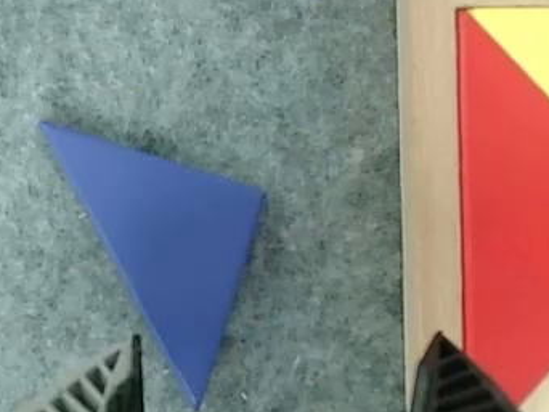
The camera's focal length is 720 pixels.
the blue triangle near (x=164, y=239) observed depth - 6 inches.
3D dist the surface at (x=363, y=108) to the blue triangle near (x=164, y=239) - 2 inches.
the surface at (x=89, y=162) camera distance - 6 inches.
the surface at (x=368, y=31) distance from viewpoint - 7 inches.
